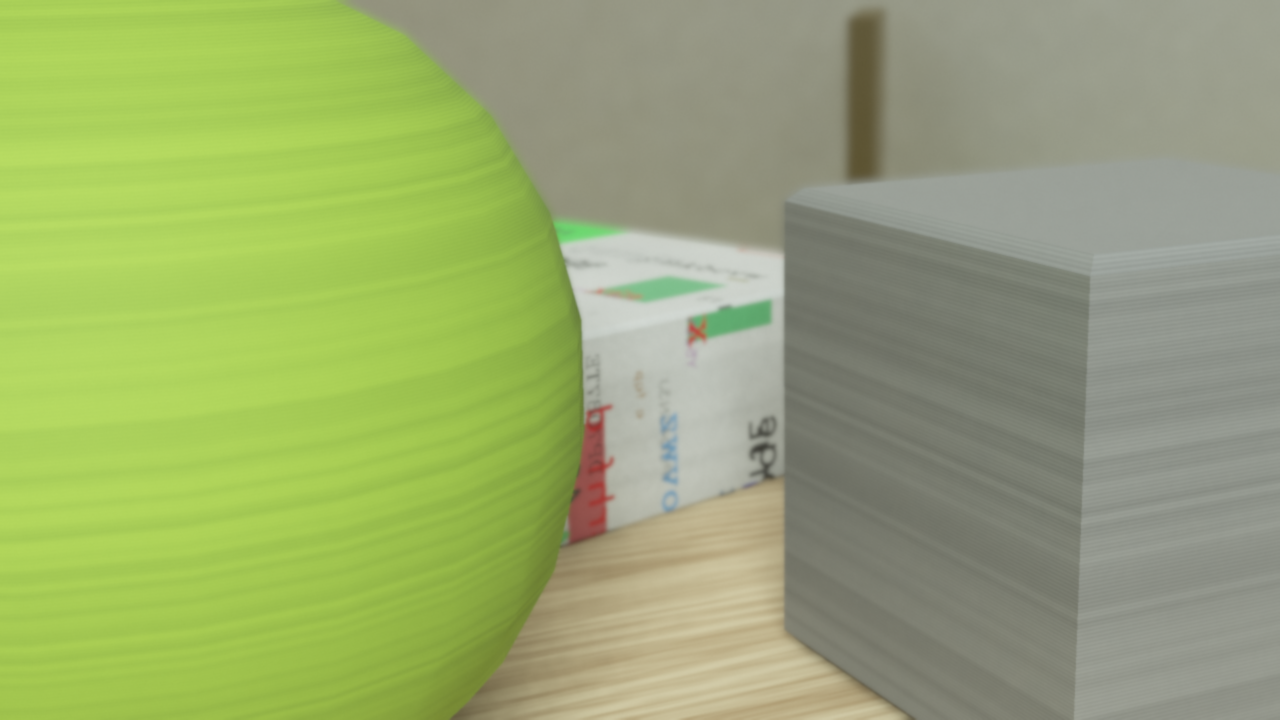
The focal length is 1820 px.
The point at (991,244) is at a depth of 0.154 m.
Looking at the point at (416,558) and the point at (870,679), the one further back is the point at (870,679).
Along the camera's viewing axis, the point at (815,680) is 0.186 m out.
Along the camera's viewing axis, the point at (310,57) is 0.133 m out.
